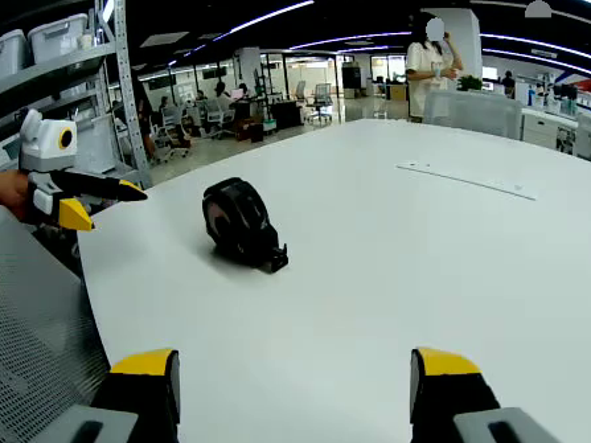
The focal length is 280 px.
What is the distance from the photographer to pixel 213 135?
5.050 meters

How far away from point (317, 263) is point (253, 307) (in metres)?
0.085

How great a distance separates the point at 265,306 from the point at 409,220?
22.0cm

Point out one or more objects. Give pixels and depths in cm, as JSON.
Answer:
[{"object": "tape measure", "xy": [242, 224], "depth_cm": 27.7}]

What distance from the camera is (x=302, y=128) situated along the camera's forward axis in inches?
181.13

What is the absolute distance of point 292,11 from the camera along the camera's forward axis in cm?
408.0

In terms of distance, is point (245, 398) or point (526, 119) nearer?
point (245, 398)

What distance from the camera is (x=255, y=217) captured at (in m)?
0.282

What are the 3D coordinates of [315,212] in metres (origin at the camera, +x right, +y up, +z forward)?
(0.028, 0.013, 0.399)

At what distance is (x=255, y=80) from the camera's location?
205.11 inches

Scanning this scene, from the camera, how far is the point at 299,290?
10.14 inches

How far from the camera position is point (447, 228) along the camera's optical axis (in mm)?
320

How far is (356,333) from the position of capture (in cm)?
20.4

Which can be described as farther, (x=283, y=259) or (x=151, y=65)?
(x=151, y=65)

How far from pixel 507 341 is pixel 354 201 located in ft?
0.968

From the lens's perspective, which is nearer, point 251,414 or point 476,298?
point 251,414

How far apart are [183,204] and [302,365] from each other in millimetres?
396

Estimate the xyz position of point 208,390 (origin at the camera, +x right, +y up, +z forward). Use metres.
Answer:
(-0.062, -0.121, 0.167)
